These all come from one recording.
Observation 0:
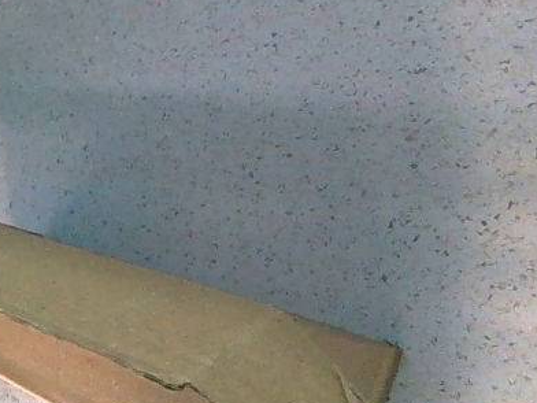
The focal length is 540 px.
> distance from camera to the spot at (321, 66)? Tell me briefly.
Around 0.366m.
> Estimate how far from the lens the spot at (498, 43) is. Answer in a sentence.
The depth is 0.325m.
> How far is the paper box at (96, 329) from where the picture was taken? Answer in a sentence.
That's 0.135m.
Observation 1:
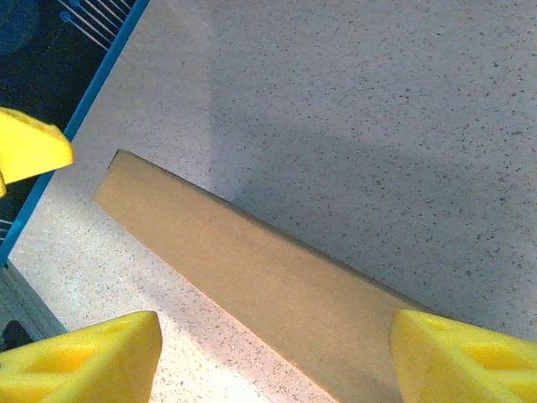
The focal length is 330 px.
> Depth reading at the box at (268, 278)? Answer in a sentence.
I'd say 0.165m.
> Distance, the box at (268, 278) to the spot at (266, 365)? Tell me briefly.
About 0.194m.
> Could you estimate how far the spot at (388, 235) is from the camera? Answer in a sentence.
I'd say 0.303m.
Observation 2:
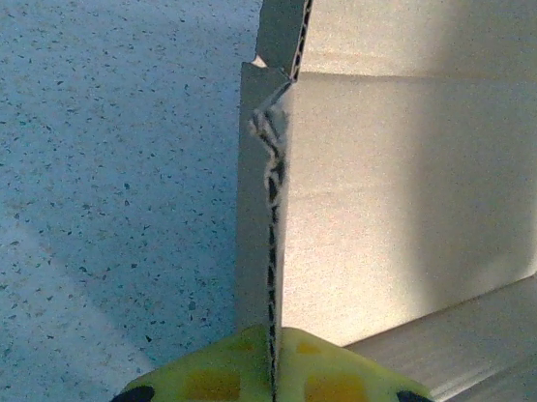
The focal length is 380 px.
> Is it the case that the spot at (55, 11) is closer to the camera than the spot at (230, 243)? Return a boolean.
false
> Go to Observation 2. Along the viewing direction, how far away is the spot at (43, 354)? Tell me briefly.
Roughly 0.171m from the viewpoint.
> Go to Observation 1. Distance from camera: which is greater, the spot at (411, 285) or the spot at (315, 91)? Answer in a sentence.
That's the spot at (315, 91).
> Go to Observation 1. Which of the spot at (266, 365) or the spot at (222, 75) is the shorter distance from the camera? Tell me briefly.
Closer: the spot at (266, 365)
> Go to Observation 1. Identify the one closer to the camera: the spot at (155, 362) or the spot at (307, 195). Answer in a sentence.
The spot at (155, 362) is closest.
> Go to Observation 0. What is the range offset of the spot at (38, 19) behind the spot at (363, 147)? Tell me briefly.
0.175m.
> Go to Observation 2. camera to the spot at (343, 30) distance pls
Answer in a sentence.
The depth is 0.154m.
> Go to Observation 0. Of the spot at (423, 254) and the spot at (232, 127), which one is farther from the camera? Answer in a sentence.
The farther one is the spot at (232, 127).
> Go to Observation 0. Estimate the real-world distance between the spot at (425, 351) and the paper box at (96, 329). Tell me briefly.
~0.197m
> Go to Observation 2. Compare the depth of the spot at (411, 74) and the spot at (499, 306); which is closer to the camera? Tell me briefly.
the spot at (411, 74)
